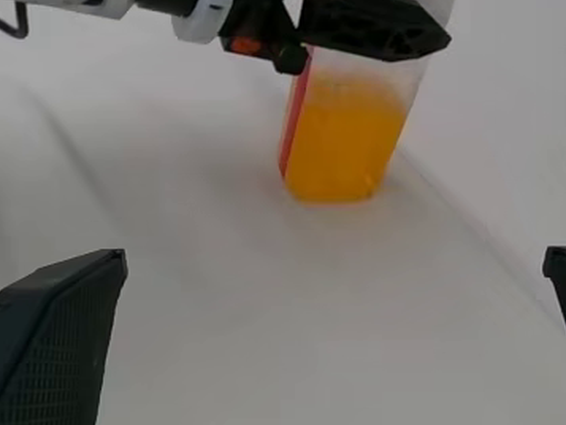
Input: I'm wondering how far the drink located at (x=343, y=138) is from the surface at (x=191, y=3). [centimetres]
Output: I get 10.0 centimetres.
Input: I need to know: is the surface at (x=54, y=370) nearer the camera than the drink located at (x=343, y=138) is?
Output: yes
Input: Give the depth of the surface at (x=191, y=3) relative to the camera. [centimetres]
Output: 24.5 centimetres.
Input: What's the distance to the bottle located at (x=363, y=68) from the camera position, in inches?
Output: Approximately 10.8 inches.
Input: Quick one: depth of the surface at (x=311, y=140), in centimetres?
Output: Its depth is about 30.9 centimetres.
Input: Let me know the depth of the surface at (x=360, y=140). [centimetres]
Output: I'd say 30.8 centimetres.
